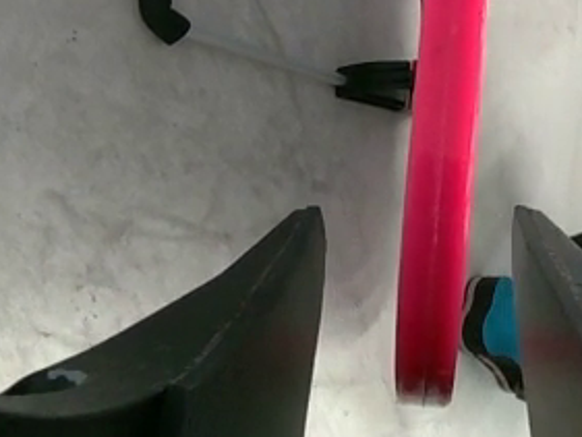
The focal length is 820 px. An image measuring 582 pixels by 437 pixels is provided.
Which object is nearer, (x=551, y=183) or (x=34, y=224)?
(x=34, y=224)

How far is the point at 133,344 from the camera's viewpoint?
91 mm

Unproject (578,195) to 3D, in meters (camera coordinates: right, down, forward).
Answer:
(0.187, -0.014, 0.509)

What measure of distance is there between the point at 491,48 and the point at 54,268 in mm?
274

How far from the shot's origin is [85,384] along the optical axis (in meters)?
0.077

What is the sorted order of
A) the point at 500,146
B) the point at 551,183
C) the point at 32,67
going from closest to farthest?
1. the point at 32,67
2. the point at 500,146
3. the point at 551,183

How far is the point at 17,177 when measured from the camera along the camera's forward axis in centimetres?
25.0

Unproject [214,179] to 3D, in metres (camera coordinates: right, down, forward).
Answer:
(-0.026, -0.015, 0.300)

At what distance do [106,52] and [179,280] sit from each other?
3.13 inches

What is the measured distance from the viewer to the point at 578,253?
0.114 metres

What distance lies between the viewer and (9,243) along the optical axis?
0.249 meters

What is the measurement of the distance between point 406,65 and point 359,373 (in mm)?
139

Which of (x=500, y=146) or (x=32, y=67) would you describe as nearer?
(x=32, y=67)

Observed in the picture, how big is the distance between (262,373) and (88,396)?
29 mm

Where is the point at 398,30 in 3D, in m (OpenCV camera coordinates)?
(0.051, -0.089, 0.376)

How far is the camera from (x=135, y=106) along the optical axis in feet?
0.909

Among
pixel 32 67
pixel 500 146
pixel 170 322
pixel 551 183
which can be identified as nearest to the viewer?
pixel 170 322

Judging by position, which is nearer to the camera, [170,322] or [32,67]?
[170,322]

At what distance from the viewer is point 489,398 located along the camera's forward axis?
0.422 metres

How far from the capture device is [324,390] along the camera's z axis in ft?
1.107

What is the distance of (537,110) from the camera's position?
1.547ft

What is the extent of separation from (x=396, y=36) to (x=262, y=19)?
0.085 m

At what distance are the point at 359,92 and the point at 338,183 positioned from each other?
4.1cm
